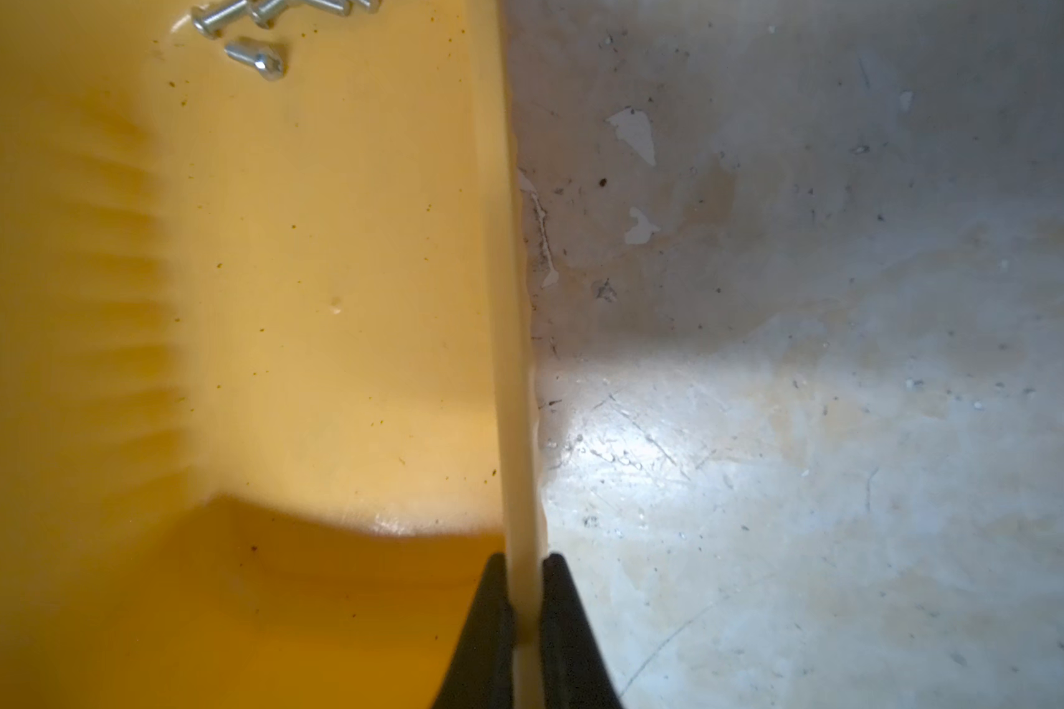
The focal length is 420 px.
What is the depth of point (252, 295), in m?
0.166
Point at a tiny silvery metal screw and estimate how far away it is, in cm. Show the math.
Location: (251, 53)
Edge pixels: (232, 40), (283, 71)
Apparent size = √((283 - 232)² + (71 - 40)²) = 60 px
Real size ≈ 2.1 cm
Depth = focal length × real size / apparent size = 420 × 2.1 / 60 = 14.7 cm
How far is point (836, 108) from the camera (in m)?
0.127
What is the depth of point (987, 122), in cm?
12.1
